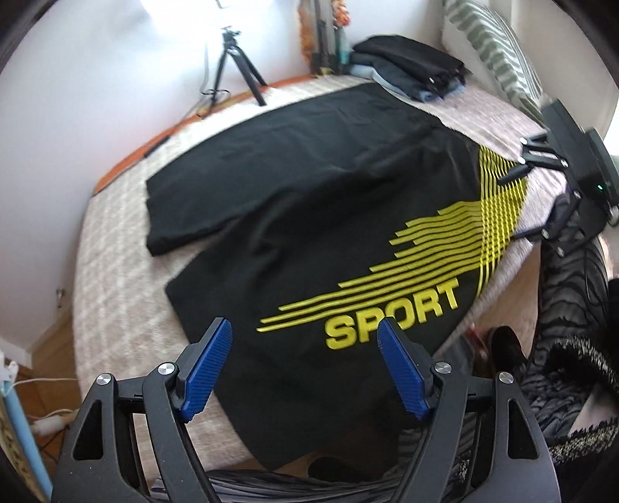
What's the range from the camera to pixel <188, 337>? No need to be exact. Estimated at 19 centimetres.
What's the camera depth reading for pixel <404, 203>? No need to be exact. Close to 24 centimetres.
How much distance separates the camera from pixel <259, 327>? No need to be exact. It's about 19 centimetres away.
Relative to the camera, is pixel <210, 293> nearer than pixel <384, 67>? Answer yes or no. yes
